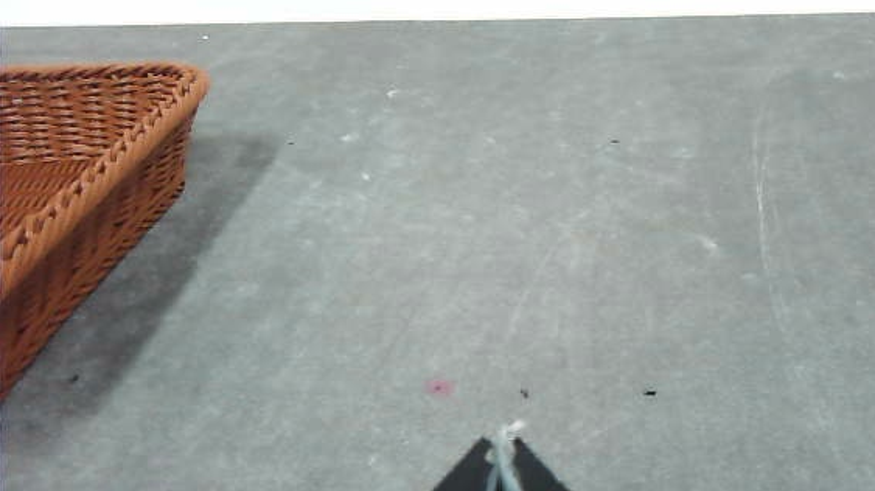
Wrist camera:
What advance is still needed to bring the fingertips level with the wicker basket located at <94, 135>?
approx. 33.7cm
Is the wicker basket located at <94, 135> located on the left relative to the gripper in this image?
yep
